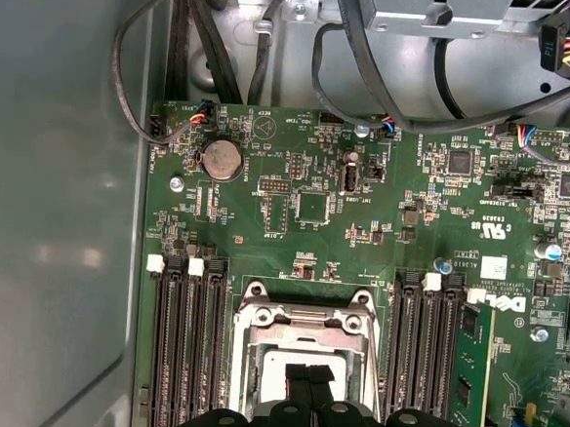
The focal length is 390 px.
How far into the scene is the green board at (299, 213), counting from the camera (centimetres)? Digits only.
20.2

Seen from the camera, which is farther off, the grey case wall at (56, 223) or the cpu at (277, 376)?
cpu

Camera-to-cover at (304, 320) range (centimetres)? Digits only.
19.8

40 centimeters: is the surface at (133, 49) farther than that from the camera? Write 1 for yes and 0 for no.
0

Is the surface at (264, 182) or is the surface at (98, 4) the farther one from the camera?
surface at (264, 182)

